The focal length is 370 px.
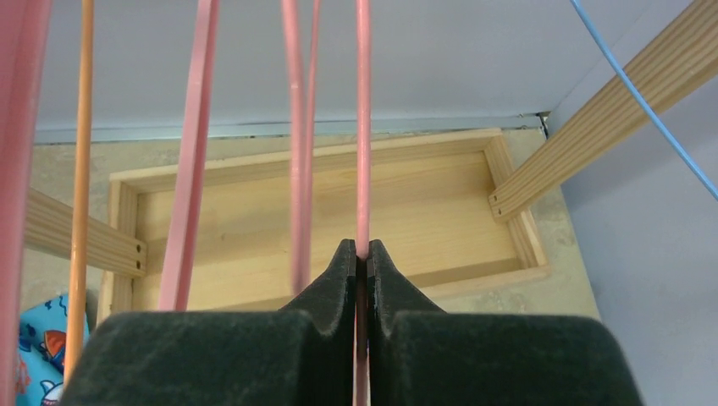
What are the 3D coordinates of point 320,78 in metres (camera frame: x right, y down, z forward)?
(-0.066, -0.191, 0.536)

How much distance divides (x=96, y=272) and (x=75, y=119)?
0.831 ft

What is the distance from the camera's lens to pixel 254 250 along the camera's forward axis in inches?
20.31

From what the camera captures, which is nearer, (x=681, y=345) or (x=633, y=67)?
(x=633, y=67)

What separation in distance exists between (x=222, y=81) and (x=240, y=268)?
0.873 feet

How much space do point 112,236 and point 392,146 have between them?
1.242ft

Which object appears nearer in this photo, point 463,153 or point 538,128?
point 463,153

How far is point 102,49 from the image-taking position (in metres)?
0.442

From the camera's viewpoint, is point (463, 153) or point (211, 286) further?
point (463, 153)

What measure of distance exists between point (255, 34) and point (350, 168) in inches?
8.90

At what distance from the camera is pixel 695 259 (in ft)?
1.412

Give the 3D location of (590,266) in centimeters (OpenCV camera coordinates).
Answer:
(36.8, 9.5, 59.7)

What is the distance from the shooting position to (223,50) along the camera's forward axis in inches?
18.32

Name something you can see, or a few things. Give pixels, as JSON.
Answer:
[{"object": "pink hanger", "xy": [363, 127]}]

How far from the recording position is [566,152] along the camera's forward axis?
383mm

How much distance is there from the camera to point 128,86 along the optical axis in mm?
508

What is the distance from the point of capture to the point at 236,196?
543mm

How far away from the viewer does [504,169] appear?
0.559 metres
